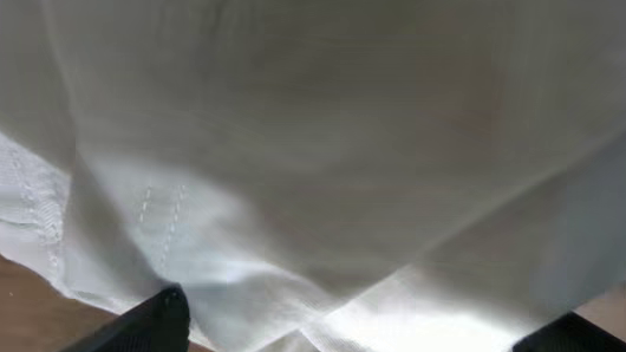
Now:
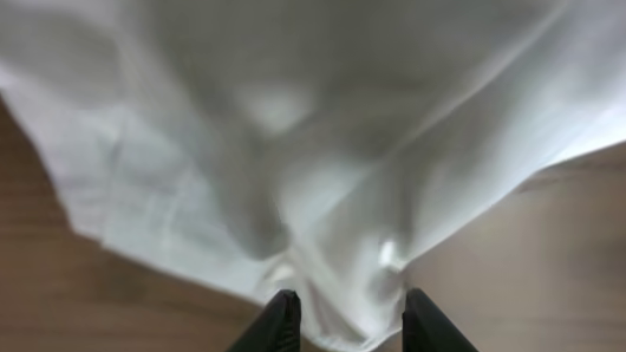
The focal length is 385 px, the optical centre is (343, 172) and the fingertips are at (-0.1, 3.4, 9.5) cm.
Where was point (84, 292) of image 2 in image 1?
[44, 340]
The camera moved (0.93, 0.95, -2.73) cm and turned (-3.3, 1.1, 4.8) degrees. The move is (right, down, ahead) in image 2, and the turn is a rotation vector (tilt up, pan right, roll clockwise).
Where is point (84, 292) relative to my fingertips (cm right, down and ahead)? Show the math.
In image 1: (44, 340)
Lens distortion: small
With the camera's turn undone = (44, 340) rotated by (3.3, -1.1, -4.8) degrees = (54, 341)
Parallax in y = 341 - 292 = 49 px
Pixels from centre = 341 - 172 = 169 px
Depth = (focal length × move down - pixels from centre × move ahead) / parallax = (385 × 0.95 - 169 × (-2.73)) / 49 = (365.75 - (-461.37)) / 49 = 827.12 / 49 = 16.9 cm
Right of the camera = (x - centre x) × depth / focal length = (84 - 343) × 16.9 / 385 = -11.4 cm
Down from the camera = (y - centre y) × depth / focal length = (292 - 172) × 16.9 / 385 = 5.3 cm
Offset = (right, down, depth) - fingertips = (-11.4, 5.3, 16.9) - (-0.1, 3.4, 9.5) = (-11.3, 1.9, 7.4) cm
Is that point where the fingertips would close? no
